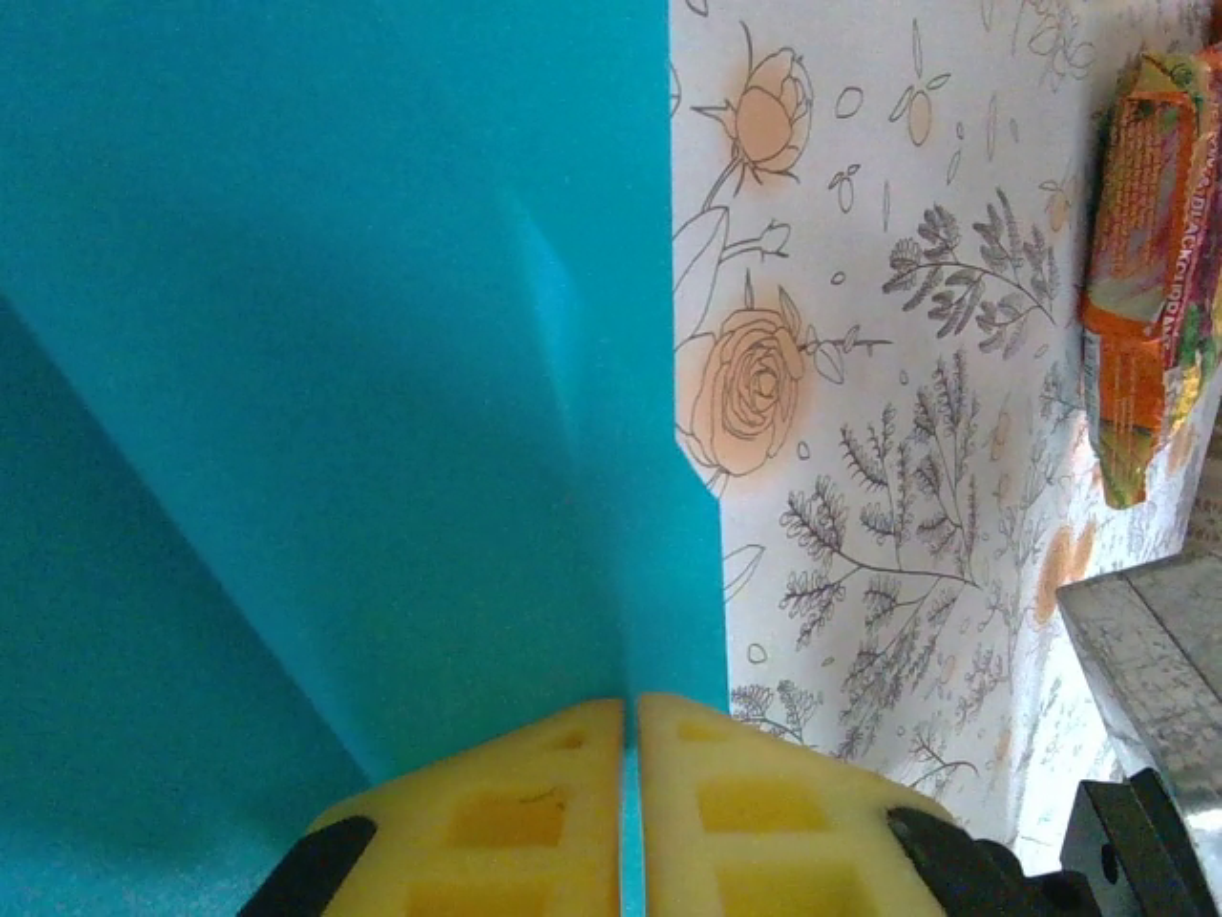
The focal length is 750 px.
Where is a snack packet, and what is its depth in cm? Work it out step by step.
Pixel: (1156, 258)
Endpoints: (1139, 501), (1165, 56)
Apparent size = sqrt((1165 - 1139)^2 + (501 - 56)^2) = 446 px
True size: about 12.8 cm
Distance from the camera = focal length * true size / apparent size = 750 * 12.8 / 446 = 21.5 cm
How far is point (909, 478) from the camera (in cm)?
16.5
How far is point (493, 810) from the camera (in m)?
0.069
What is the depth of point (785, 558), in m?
0.133
